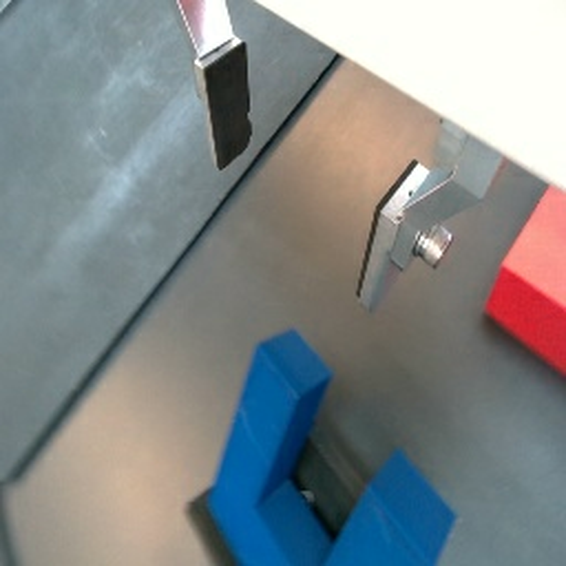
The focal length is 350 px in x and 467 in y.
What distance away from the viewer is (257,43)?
0.33 meters

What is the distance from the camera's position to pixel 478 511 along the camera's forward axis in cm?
19.9

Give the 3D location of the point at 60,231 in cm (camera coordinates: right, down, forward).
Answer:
(-18.7, -3.3, 29.5)

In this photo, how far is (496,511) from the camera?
0.645 ft

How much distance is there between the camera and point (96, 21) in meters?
0.29

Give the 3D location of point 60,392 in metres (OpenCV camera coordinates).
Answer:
(-0.191, 0.073, 0.302)

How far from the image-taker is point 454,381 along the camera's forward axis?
0.741 ft

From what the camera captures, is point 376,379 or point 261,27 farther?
point 261,27

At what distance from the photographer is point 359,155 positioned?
12.12 inches

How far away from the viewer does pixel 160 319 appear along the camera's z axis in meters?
0.31

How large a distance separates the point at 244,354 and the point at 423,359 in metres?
0.13

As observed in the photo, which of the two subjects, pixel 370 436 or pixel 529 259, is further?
pixel 370 436

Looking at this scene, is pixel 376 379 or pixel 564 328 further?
pixel 376 379

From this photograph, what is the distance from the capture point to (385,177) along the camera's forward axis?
292mm

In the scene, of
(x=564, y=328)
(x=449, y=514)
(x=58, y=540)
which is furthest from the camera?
(x=58, y=540)

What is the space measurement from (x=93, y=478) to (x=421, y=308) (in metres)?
0.28

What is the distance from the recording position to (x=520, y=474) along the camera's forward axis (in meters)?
0.20

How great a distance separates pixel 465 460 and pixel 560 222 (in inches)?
4.58

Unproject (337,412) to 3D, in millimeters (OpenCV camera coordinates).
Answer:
(42, 68, 241)

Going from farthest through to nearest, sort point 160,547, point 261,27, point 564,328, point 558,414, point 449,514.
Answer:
point 261,27, point 160,547, point 558,414, point 564,328, point 449,514

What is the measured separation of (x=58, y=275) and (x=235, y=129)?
0.751ft

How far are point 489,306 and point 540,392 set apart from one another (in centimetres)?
4.7

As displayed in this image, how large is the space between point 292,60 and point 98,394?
0.30 m
